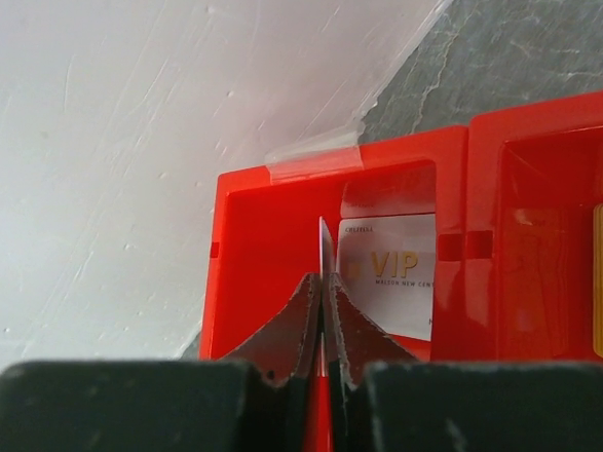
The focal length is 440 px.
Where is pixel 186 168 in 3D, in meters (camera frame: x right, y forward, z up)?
(-0.061, 0.242, 0.030)

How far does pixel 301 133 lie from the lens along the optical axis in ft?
0.84

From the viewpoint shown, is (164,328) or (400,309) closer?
(400,309)

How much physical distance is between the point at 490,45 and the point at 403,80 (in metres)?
0.05

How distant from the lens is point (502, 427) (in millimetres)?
30

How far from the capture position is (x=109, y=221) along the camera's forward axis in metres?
0.25

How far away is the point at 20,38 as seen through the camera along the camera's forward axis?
168 millimetres

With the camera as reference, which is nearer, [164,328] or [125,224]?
[125,224]

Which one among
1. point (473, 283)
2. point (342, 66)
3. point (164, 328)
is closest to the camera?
point (473, 283)

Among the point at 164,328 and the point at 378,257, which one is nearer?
the point at 378,257

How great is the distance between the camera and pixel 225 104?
0.735ft

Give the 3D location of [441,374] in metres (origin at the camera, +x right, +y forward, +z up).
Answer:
(0.011, 0.033, -0.011)

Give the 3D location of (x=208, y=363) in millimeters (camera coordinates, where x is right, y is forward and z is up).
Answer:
(-7, 35, -11)

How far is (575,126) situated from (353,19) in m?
0.15

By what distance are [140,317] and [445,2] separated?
10.75 inches

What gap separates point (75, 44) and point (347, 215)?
0.460 feet

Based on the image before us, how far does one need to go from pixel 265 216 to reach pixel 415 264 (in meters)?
0.07

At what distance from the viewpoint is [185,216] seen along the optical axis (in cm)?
26.6

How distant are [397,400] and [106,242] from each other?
252 millimetres

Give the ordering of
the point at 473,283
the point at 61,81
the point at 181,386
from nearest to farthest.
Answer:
the point at 181,386 → the point at 473,283 → the point at 61,81

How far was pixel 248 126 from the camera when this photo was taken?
0.786 feet

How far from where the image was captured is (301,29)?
21.1cm

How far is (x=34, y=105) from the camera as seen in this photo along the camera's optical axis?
0.19 metres
